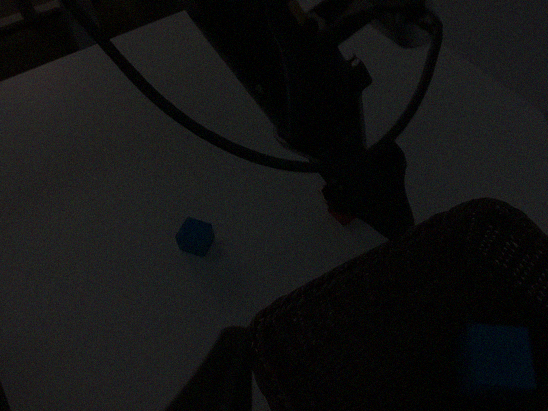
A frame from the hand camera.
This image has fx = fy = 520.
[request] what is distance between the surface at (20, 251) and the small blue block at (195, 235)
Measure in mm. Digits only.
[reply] 195
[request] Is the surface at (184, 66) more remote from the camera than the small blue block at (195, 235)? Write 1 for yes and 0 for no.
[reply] 1
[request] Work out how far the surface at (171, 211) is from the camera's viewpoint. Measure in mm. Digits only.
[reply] 599
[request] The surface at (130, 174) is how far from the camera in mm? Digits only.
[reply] 635
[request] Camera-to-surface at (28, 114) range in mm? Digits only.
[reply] 703
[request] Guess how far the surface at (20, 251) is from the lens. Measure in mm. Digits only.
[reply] 572
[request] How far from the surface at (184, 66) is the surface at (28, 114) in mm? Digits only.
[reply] 221
